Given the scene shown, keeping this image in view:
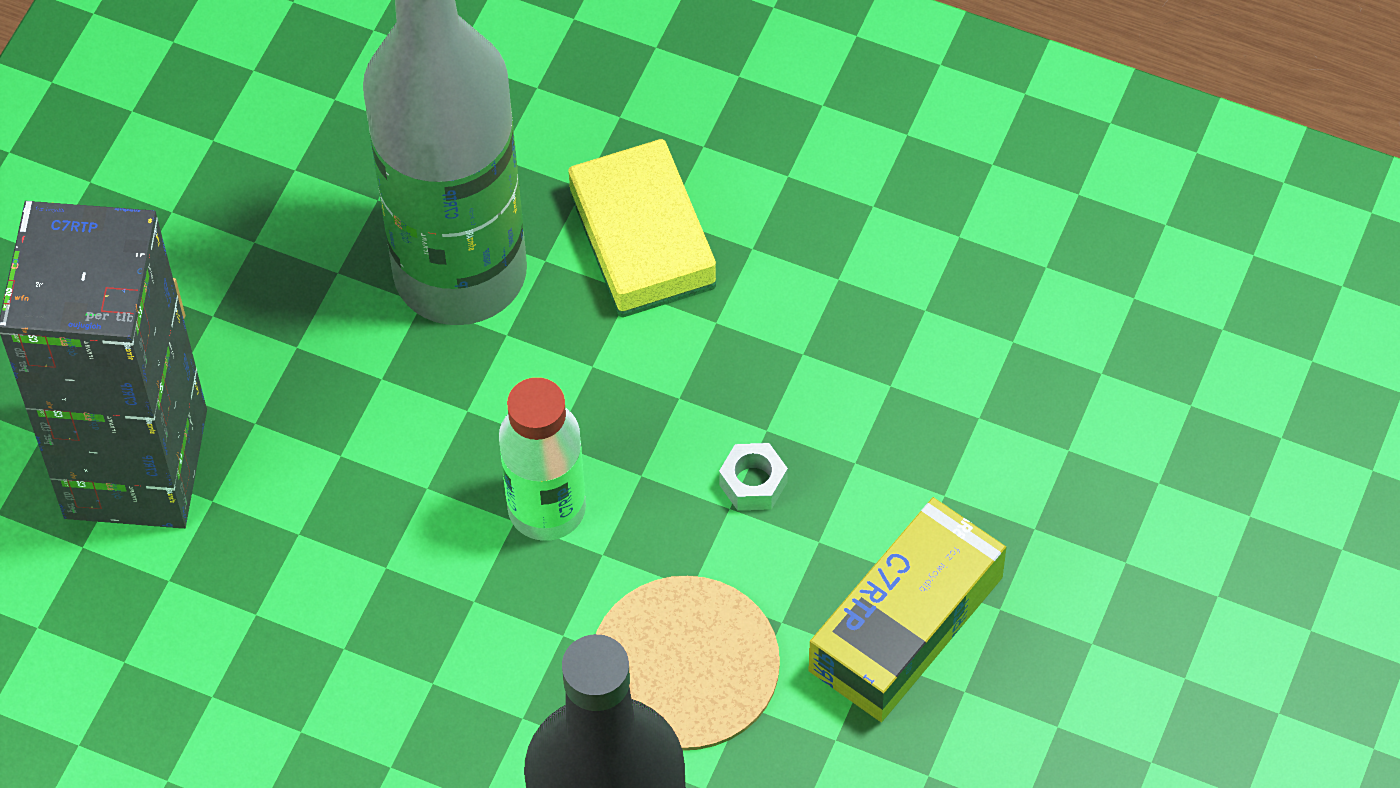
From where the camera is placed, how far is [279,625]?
2.049 m

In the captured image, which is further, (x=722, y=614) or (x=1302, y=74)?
(x=1302, y=74)

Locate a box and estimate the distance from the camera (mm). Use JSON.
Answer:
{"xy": [104, 362], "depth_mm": 1920}

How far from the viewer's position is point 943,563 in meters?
2.018

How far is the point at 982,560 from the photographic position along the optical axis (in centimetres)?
201.9

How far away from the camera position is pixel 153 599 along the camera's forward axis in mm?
2057

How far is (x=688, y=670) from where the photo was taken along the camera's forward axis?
2.028m

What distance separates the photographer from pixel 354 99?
2212mm

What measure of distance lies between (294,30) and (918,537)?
1.647 ft

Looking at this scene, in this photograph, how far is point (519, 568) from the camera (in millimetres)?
2064

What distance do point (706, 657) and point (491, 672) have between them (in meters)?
0.115

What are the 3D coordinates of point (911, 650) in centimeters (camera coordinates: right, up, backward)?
(11.0, -13.4, -199.4)

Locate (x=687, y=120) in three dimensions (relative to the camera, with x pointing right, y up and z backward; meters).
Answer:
(-0.007, 0.158, -2.202)

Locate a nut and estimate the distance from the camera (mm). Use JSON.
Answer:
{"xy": [758, 460], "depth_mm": 2083}

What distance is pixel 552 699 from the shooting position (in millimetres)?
2026

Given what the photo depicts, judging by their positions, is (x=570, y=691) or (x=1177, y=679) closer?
(x=570, y=691)

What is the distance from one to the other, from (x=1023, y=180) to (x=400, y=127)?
1.302 feet

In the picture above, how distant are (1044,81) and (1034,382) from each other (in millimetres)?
200

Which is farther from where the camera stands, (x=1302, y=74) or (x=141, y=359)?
(x=1302, y=74)
